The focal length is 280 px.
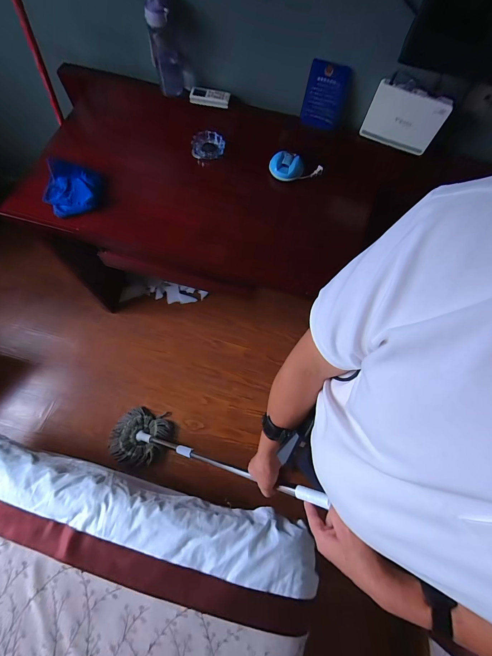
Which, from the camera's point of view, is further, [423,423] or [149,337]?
[149,337]

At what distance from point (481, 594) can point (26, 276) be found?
237.0 centimetres

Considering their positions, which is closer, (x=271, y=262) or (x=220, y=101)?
(x=220, y=101)

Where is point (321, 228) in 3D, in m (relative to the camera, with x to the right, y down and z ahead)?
(0.325, -0.428, 1.218)

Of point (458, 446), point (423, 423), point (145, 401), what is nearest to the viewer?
point (458, 446)

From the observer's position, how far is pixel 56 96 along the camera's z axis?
3.328 ft

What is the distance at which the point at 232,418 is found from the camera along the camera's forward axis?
146.7 centimetres

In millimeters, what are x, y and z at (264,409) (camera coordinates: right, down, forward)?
(95, 428, 1479)

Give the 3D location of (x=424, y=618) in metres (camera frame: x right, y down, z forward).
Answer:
(0.230, 0.376, 0.366)

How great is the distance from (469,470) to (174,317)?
63.32 inches

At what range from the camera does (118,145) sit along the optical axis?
1134 millimetres

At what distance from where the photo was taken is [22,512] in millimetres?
807

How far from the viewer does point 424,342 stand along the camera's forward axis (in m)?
0.21

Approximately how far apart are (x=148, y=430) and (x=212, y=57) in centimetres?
144.9

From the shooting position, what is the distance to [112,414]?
147.0 cm

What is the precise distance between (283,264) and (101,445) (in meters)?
1.27

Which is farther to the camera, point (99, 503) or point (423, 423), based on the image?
point (99, 503)

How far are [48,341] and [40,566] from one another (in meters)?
1.14

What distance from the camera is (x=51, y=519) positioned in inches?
31.73

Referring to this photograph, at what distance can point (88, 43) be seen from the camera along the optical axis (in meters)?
0.98

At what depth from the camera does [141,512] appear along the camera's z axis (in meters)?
0.82

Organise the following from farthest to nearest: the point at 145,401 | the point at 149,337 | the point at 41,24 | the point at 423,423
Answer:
the point at 149,337 → the point at 145,401 → the point at 41,24 → the point at 423,423

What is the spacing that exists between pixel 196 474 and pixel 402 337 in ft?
4.52
